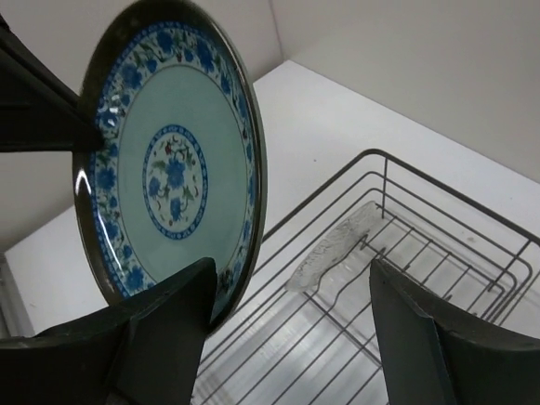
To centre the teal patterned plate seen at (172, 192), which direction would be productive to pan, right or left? left
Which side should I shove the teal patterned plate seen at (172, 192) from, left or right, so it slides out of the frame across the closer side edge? right
